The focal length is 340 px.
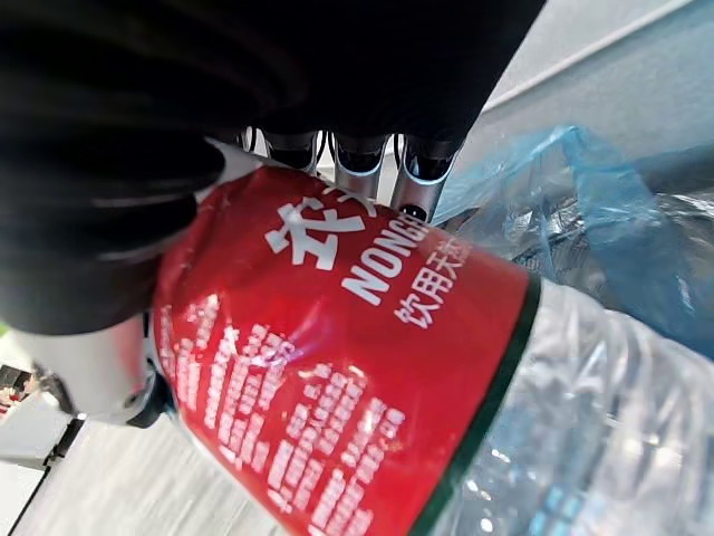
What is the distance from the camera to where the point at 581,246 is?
0.745 feet

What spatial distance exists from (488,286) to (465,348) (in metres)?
0.016

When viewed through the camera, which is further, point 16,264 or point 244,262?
point 244,262

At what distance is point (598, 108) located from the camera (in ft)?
0.890

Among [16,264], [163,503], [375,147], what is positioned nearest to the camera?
[16,264]

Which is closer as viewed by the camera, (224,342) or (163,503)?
(224,342)

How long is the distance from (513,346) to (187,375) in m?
0.063

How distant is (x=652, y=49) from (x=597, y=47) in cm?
3.6

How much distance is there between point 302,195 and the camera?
0.078m

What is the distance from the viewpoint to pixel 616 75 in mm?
246

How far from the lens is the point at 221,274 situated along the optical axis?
0.222ft

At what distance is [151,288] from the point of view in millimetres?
63

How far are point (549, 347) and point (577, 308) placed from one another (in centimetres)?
1.3

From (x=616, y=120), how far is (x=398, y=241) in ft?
1.044

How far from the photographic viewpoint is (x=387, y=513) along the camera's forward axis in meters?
0.056

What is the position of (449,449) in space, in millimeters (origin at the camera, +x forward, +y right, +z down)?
(56, 17, 28)

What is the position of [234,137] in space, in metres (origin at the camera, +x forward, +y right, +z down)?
(0.068, -0.022, -0.028)

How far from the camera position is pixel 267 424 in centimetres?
6.2

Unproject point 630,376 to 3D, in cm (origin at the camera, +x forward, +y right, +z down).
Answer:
(6.1, 5.2, 1.8)

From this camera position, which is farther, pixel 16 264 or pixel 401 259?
pixel 401 259

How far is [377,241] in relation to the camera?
7.3cm

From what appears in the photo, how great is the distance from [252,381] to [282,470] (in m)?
0.017

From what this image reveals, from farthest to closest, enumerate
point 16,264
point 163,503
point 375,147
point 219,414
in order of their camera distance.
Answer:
point 163,503
point 375,147
point 219,414
point 16,264
